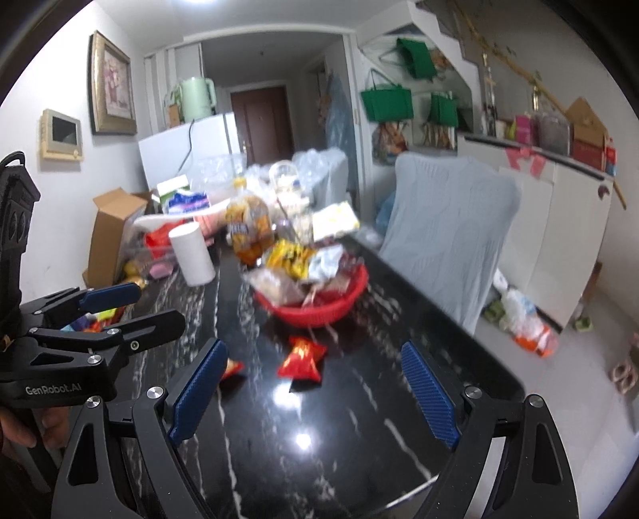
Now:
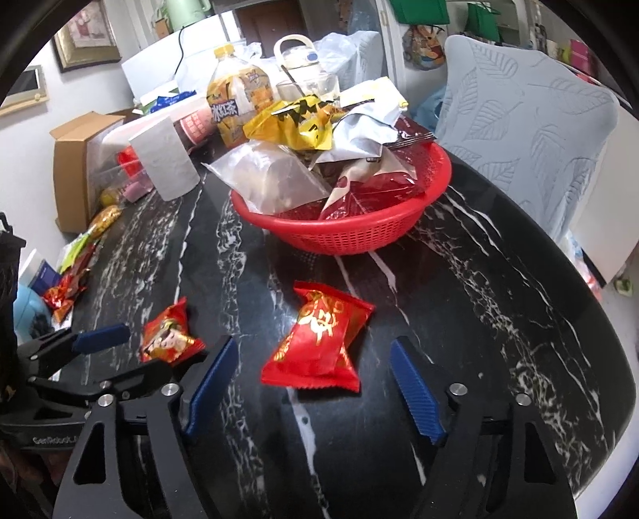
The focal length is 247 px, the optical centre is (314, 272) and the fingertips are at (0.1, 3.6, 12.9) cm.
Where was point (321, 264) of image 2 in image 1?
[301, 331]
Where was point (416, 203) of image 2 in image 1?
[345, 301]
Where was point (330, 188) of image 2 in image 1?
[306, 294]
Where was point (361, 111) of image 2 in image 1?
[322, 256]
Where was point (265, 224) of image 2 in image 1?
[277, 310]
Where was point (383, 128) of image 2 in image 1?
[331, 266]
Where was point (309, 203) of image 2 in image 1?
[295, 302]
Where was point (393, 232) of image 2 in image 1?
[335, 315]
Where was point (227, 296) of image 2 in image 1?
[250, 347]
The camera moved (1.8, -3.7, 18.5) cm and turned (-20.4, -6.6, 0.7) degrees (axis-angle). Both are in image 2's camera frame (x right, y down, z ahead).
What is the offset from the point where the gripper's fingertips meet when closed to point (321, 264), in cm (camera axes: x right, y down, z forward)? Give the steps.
In image 1: (301, 331)
Lens distortion: too large to triangulate
Depth ≈ 19.2 cm
Right of the camera = (x - centre x) · depth / focal length = (321 - 314) · 19.2 / 247 = 0.5 cm
Down from the camera = (y - centre y) · depth / focal length = (264 - 272) · 19.2 / 247 = -0.6 cm
Offset = (right, down, depth) - fingertips = (0.5, -0.6, 19.2) - (0.1, 3.6, 12.9) = (0.4, -4.2, 6.3) cm
Is that point where the fingertips would close? no
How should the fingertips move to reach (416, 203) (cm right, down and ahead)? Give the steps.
In image 1: (345, 301)
Lens distortion: too large to triangulate
Depth ≈ 12.7 cm
Right of the camera ≈ 5.8 cm
Down from the camera ≈ -3.9 cm
Offset = (right, down, depth) - fingertips = (5.8, -3.9, 12.7) - (0.1, 3.6, 12.9) = (5.7, -7.5, -0.2) cm
Is that point where the fingertips would close? no
